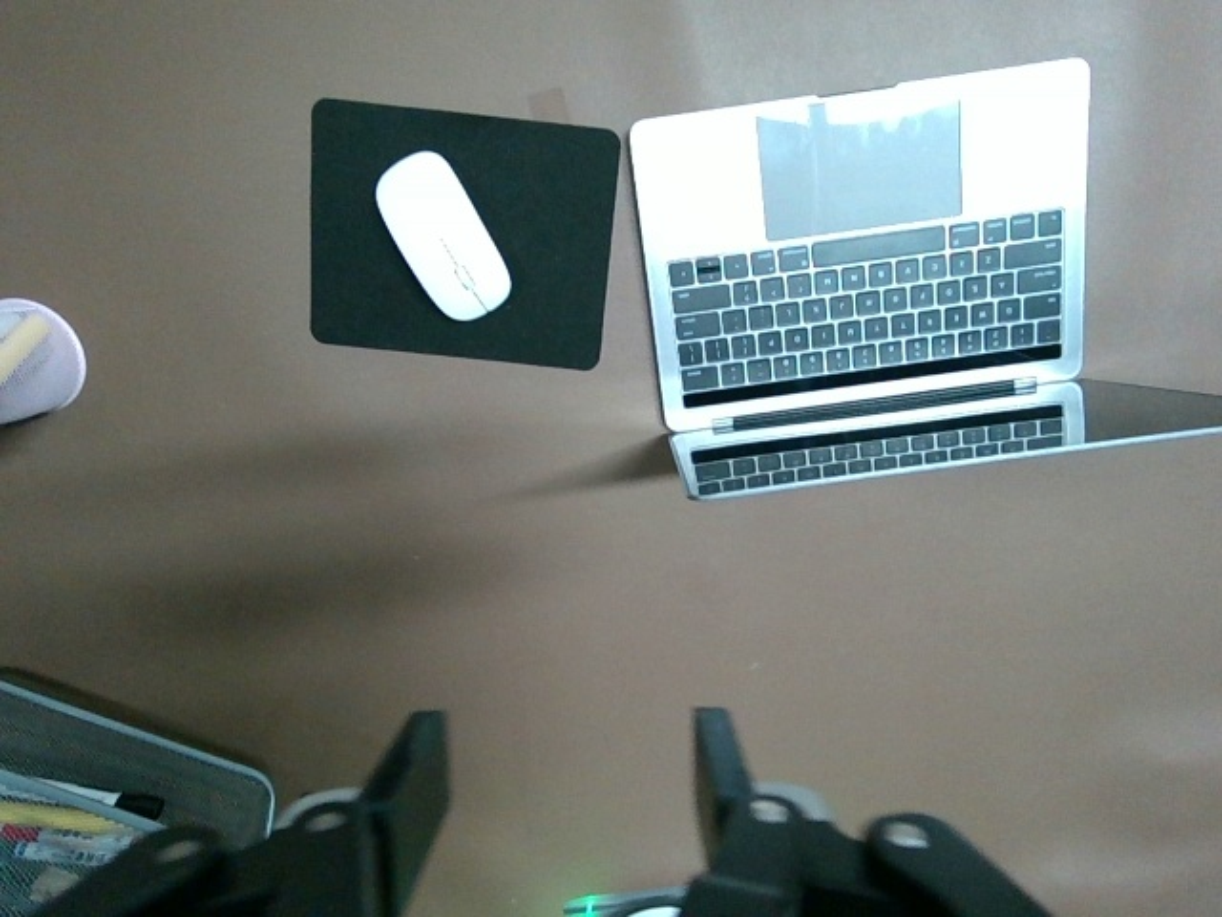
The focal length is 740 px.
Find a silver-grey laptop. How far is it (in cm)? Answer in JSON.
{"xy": [863, 256], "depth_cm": 50.6}
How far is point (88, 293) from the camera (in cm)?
51.4
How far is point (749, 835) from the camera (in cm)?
10.7
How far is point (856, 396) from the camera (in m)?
0.532
